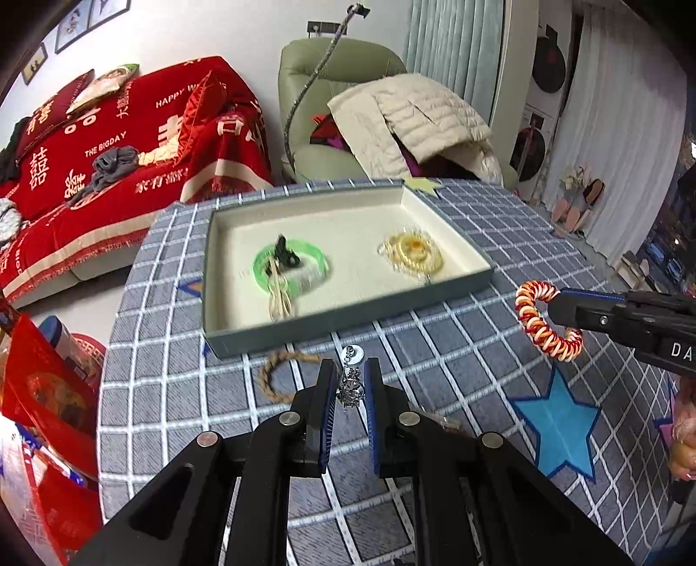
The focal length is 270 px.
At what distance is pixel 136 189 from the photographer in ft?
2.295

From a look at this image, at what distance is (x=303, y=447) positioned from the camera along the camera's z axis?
71 millimetres

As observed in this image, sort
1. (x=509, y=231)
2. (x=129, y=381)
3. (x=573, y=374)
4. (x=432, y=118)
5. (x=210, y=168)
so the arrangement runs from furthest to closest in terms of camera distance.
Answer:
(x=210, y=168) > (x=432, y=118) > (x=509, y=231) > (x=573, y=374) > (x=129, y=381)

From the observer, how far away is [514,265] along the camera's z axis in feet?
1.066

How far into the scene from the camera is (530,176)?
5.659 ft

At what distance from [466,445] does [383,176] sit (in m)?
0.695

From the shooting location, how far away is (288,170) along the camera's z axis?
0.834 m

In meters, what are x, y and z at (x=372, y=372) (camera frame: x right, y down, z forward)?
(0.008, 0.030, 0.104)

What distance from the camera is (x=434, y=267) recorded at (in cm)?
29.3

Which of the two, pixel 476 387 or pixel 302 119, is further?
pixel 302 119

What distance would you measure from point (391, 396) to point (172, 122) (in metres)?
1.551

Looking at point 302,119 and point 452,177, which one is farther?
point 302,119

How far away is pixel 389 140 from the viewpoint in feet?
2.106

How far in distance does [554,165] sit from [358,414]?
110.53 inches

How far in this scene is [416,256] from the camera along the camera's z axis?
0.980ft

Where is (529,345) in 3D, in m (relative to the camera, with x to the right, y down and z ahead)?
(0.185, 0.049, 0.231)

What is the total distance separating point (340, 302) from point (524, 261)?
28.5cm
